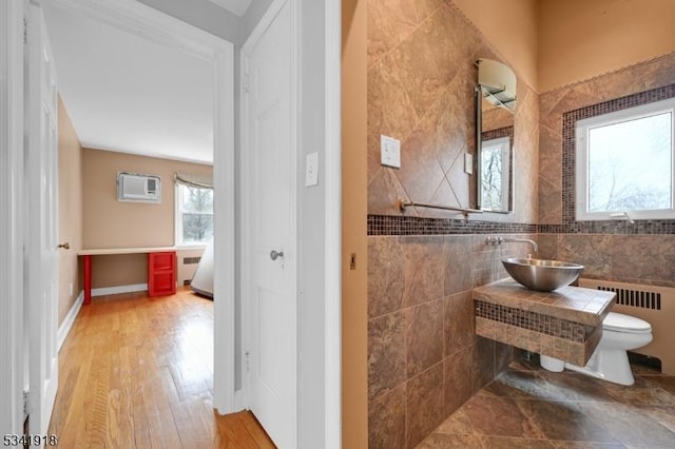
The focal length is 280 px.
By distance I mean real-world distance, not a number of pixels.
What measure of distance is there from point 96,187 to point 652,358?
6688mm

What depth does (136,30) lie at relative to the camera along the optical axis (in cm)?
148

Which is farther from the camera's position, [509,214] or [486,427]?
[509,214]

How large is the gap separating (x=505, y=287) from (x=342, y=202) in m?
1.38

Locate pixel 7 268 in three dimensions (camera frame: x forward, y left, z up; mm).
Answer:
(1047, 1221, -162)

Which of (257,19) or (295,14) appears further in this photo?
(257,19)

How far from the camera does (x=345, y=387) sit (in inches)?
40.6

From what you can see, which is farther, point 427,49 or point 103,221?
point 103,221

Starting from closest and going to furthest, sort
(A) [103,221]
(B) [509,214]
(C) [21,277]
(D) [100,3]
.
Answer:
(C) [21,277] → (D) [100,3] → (B) [509,214] → (A) [103,221]

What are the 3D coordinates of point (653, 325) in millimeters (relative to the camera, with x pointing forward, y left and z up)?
(2021, -2260, -721)

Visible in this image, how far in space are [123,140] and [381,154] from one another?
447 centimetres

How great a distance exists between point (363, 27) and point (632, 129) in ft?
7.95

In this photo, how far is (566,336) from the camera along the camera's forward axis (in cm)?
138

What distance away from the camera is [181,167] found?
17.2 ft

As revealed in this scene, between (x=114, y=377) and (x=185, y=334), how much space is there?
83 cm

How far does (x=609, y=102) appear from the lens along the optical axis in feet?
7.30

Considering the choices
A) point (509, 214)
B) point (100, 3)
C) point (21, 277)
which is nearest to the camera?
point (21, 277)

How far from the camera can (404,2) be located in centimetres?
129

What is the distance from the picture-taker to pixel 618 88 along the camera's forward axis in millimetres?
2170

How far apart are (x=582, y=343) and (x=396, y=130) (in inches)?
52.1

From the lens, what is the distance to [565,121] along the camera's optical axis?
2400 millimetres

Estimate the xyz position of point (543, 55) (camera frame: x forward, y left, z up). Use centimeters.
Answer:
(252, -184, 151)

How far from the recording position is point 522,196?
7.46 ft
